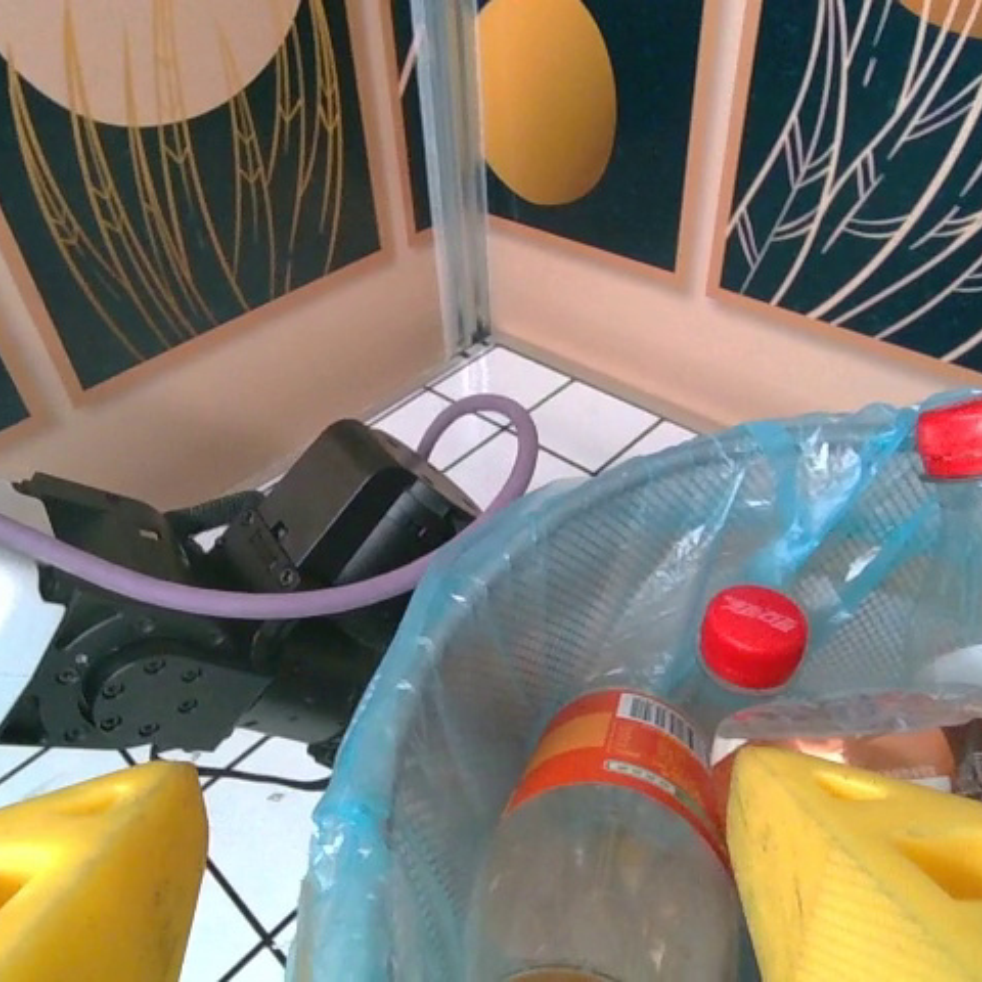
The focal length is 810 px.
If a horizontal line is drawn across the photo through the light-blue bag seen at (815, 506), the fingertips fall below it.
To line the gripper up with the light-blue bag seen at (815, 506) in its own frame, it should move 4.4 inches right and 1.6 inches down.
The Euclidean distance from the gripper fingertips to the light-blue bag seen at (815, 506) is 7.6 inches.
